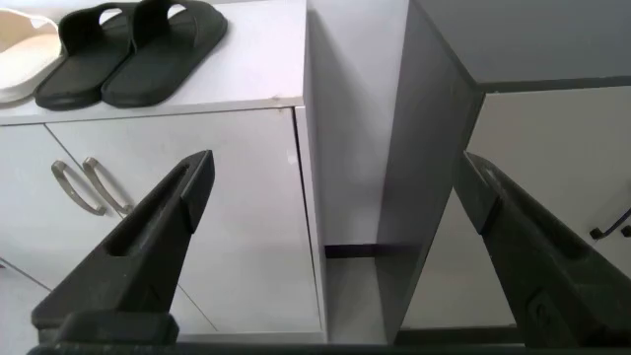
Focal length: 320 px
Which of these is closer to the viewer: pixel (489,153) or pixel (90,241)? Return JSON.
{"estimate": "pixel (489,153)"}
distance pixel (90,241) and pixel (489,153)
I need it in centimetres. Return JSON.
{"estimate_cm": 51.7}
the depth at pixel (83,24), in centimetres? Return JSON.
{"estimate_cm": 38.0}
